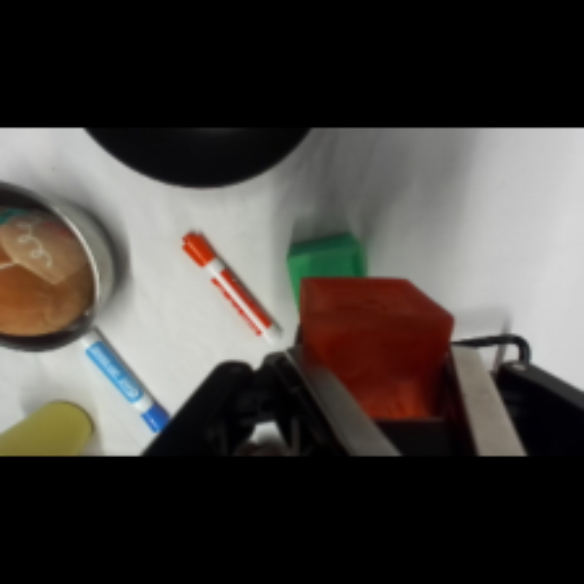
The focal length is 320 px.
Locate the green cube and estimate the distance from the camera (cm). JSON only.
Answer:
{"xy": [327, 256], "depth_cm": 22.1}

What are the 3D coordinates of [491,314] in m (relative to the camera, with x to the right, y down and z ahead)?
(0.180, 0.017, 0.286)

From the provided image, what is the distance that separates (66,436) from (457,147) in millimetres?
428

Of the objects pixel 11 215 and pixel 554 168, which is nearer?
pixel 11 215

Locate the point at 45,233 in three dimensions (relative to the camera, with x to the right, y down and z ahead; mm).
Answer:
(-168, -43, 214)

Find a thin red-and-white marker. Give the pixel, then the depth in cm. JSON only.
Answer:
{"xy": [230, 282], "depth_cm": 26.9}

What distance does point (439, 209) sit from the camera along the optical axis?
0.259 m

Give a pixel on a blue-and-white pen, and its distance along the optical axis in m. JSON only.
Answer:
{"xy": [126, 381], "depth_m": 0.302}

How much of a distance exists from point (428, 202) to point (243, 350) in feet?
0.688

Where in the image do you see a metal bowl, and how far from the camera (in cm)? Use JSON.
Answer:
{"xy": [50, 280], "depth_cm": 21.0}

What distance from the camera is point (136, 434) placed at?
0.337m

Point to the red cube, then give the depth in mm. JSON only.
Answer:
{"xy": [376, 342], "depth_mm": 110}

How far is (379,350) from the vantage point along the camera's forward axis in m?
0.111

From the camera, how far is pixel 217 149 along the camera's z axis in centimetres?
23.7

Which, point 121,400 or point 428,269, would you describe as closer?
point 428,269

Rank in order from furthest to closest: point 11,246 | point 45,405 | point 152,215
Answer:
point 45,405 → point 152,215 → point 11,246

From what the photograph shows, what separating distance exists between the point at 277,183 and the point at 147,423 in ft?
0.868

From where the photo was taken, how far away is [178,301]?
28.9 centimetres

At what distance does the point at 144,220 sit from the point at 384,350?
0.238 meters

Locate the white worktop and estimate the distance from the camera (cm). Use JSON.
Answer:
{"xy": [509, 222], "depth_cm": 26.1}

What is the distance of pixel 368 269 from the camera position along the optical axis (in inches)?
10.86

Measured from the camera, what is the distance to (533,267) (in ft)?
0.893

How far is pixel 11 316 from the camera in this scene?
0.670 feet
